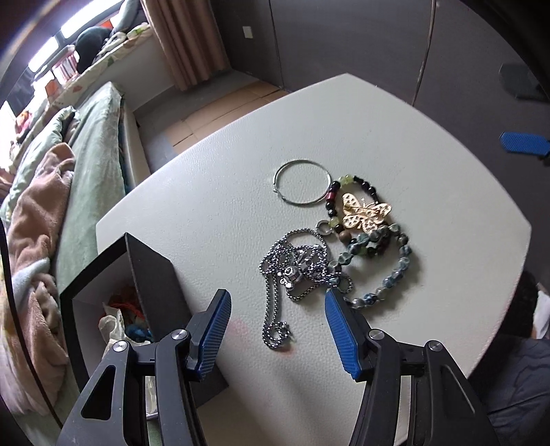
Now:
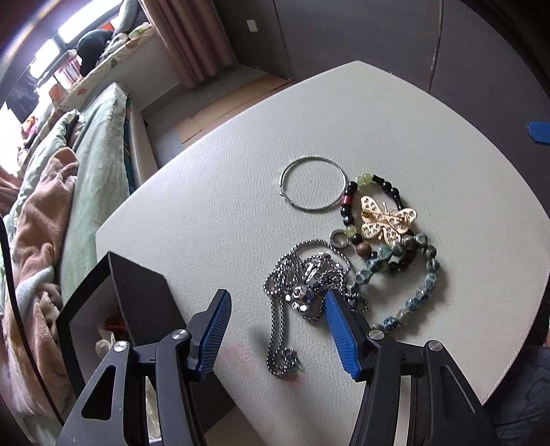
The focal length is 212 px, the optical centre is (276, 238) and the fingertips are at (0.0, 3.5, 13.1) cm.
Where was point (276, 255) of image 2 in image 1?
[270, 241]
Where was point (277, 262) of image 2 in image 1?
[271, 247]
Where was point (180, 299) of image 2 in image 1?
[183, 281]
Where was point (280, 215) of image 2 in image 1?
[273, 208]
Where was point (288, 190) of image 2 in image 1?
[280, 188]
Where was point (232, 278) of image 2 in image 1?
[231, 262]
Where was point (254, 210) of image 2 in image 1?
[251, 203]
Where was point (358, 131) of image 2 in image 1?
[343, 138]
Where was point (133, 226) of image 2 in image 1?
[135, 218]
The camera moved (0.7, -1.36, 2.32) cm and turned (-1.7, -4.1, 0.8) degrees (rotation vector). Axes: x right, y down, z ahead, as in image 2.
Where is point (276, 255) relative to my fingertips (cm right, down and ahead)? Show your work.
In image 1: (270, 241)
Lens distortion: small
With the camera's turn undone = (270, 241) rotated by (1.7, 4.1, -0.8) degrees = (285, 235)
Parallax in y = 235 - 255 = -20 px
Pixels from centre = 235 - 238 = -3 px
Depth = (focal length * move down - pixels from centre * move ahead) / parallax = (212 * (-1.36) - (-3) * 2.32) / (-20) = (-288.32 - (-6.96)) / (-20) = -281.36 / (-20) = 14.1 cm
Right of the camera = (x - centre x) * depth / focal length = (276 - 276) * 14.1 / 212 = 0.0 cm
Down from the camera = (y - centre y) * depth / focal length = (255 - 238) * 14.1 / 212 = 1.1 cm
Offset = (right, down, depth) - fingertips = (0.0, 1.1, 14.1) - (0.0, 3.5, 13.1) = (0.0, -2.4, 1.0) cm
Is that point where the fingertips would close? no
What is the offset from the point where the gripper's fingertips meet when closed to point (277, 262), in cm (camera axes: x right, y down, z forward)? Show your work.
In image 1: (271, 247)
Lens distortion: small
With the camera's turn undone = (271, 247) rotated by (1.7, 4.1, -0.8) degrees = (286, 241)
Parallax in y = 241 - 262 = -21 px
Pixels from centre = 241 - 238 = 3 px
Depth = (focal length * move down - pixels from centre * move ahead) / parallax = (212 * (-1.36) - 3 * 2.32) / (-21) = (-288.32 - 6.96) / (-21) = -295.28 / (-21) = 14.1 cm
Right of the camera = (x - centre x) * depth / focal length = (277 - 276) * 14.1 / 212 = 0.1 cm
Down from the camera = (y - centre y) * depth / focal length = (262 - 238) * 14.1 / 212 = 1.6 cm
Offset = (right, down, depth) - fingertips = (0.1, 1.6, 14.1) - (0.0, 3.5, 13.1) = (0.1, -1.9, 1.0) cm
Is that point where the fingertips would close? maybe
